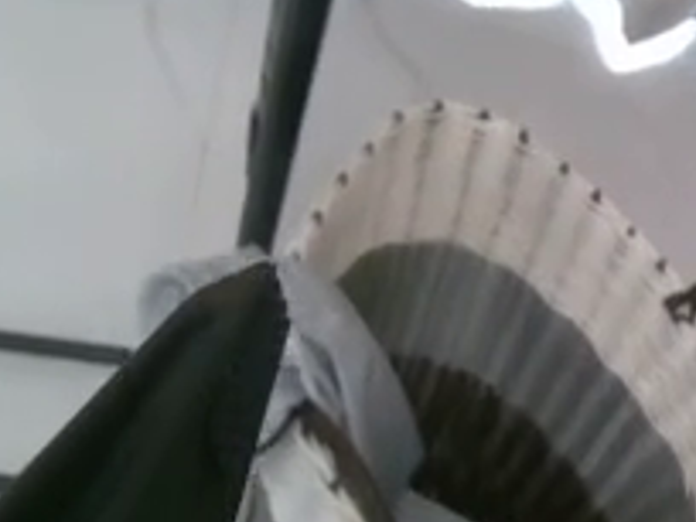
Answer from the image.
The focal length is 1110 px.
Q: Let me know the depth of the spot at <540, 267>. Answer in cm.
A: 91.8
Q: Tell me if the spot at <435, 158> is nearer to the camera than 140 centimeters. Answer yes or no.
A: yes
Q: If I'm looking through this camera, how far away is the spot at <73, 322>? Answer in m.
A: 1.197
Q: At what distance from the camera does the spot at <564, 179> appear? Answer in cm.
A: 83.9
